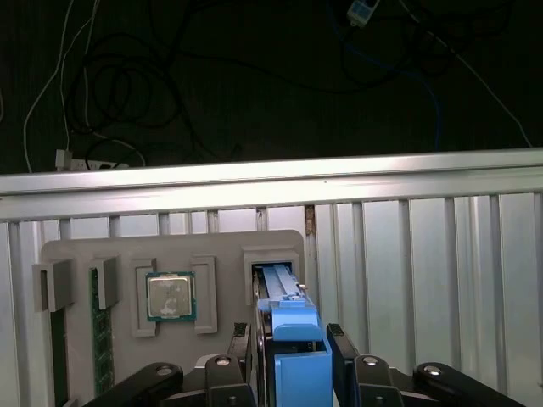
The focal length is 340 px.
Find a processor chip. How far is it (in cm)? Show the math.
Position in the image: (170, 298)
Edges: (170, 272), (171, 321)
Span in the image = sqrt((171 - 170)^2 + (321 - 272)^2) = 49 px
Actual span: about 3.8 cm
Depth = focal length * actual span / span in the image = 340 * 3.8 / 49 = 26.4 cm
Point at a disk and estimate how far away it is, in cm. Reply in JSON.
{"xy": [288, 305], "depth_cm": 13.3}
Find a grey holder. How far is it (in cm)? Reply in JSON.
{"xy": [221, 253], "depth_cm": 26.7}
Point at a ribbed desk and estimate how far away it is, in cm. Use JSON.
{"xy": [424, 253], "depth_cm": 28.5}
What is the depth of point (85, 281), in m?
0.26
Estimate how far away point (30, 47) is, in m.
1.09
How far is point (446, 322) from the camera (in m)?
0.29
